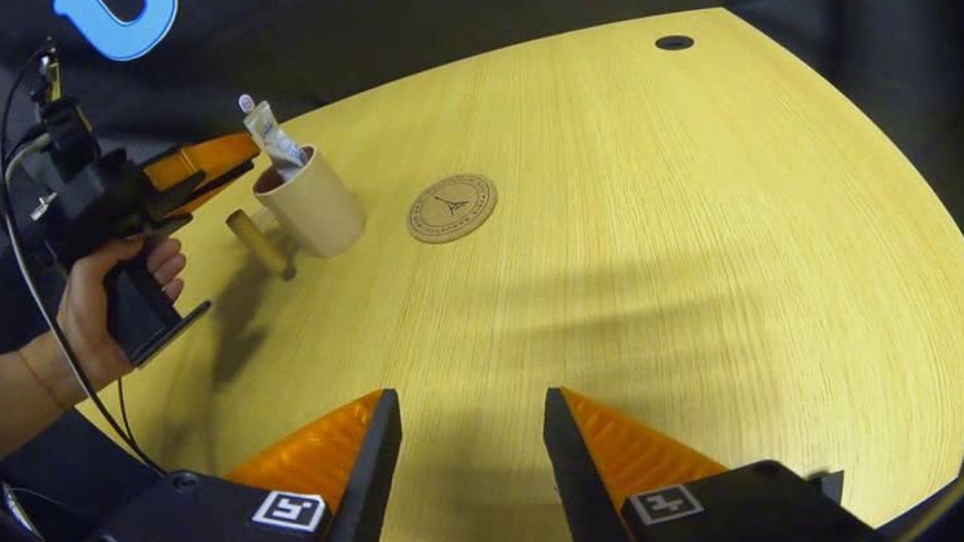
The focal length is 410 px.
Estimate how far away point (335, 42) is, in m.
0.626
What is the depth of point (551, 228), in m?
0.315
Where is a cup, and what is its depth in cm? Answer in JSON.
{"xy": [318, 207], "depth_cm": 38.2}
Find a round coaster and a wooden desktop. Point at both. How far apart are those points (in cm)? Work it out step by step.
Round coaster: at (452, 207), depth ≈ 38.5 cm
Wooden desktop: at (694, 256), depth ≈ 24.1 cm
Gap across the image ≈ 16.6 cm
Depth gap = 38.5 − 24.1 = 14.4 cm
Straight-line distance = √(gap across the image² + depth gap²) = √(16.6² + 14.4²) = 22.0 cm
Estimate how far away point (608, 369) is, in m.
0.211
